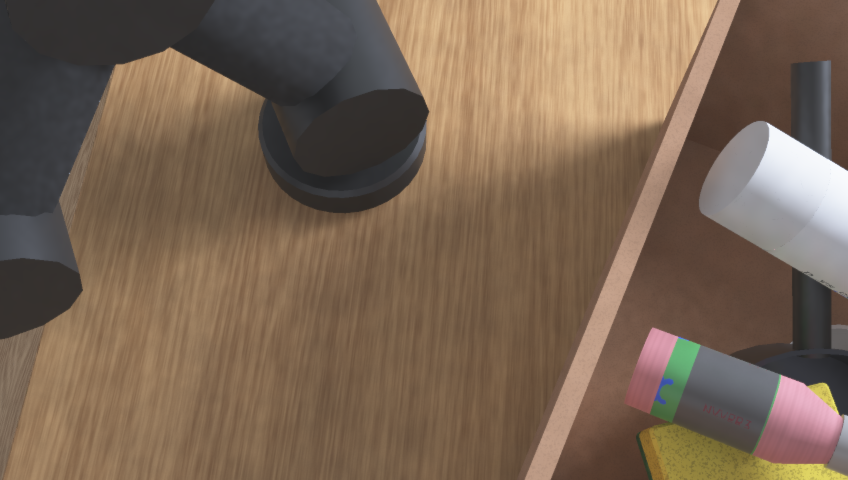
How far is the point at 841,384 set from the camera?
63.5cm

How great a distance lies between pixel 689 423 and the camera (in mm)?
510

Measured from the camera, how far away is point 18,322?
0.594 m

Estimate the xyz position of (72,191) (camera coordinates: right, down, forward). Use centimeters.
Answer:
(-59.9, -8.3, 160.4)

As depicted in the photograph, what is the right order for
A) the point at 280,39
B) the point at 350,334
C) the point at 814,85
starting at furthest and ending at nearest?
the point at 350,334 → the point at 280,39 → the point at 814,85

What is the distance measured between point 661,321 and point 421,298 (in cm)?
18.4

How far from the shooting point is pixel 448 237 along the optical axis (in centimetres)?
75.0

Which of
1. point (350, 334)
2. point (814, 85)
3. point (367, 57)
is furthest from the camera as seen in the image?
point (350, 334)

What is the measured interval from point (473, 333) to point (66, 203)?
109.6 centimetres

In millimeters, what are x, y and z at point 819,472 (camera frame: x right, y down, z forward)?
(221, 130, 526)

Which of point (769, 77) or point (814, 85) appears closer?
point (814, 85)

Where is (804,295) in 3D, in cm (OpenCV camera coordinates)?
(22.3, 3.2, 55.1)

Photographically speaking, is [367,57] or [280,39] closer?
[280,39]

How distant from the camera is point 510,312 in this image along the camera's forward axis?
0.724m

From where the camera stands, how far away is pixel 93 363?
70.6cm

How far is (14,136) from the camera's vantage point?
0.512 m

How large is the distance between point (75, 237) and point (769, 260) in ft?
1.802

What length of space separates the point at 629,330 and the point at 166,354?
0.351 m

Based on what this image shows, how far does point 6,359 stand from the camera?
1.480 metres

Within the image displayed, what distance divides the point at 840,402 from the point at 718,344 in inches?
3.96

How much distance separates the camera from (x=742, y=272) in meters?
0.735

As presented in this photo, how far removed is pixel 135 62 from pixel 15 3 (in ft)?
1.245

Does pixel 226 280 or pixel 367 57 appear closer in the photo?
pixel 367 57
